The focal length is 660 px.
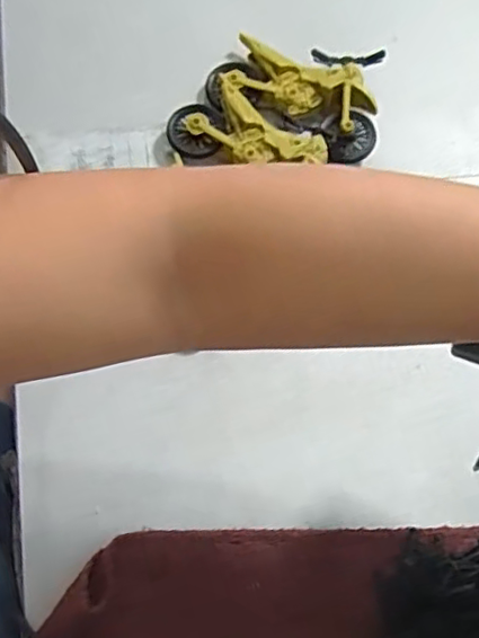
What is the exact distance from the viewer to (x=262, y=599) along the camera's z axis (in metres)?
0.335

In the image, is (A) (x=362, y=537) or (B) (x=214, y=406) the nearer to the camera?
(A) (x=362, y=537)

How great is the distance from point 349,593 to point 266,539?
2.08 inches

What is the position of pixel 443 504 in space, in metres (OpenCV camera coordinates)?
(0.117, 0.107, 0.373)

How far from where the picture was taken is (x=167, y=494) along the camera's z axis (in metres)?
0.368

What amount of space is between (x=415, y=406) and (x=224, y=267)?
0.712 ft

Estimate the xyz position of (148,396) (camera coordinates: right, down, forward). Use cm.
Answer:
(-5.5, 4.7, 39.2)

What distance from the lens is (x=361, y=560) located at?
347 mm

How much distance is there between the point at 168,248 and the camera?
0.730 ft

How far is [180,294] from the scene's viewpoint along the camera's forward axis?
0.231 m

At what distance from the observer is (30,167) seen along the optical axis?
0.230 m

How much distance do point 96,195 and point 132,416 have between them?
0.617ft

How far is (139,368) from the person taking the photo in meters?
0.399

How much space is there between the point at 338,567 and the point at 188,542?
0.083m

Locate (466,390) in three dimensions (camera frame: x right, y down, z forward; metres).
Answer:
(0.138, 0.046, 0.409)

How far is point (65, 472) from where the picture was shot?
0.366 m

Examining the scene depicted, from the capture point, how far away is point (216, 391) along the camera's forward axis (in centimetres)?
39.7

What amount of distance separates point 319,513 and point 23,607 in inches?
6.72

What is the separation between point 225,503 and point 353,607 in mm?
89
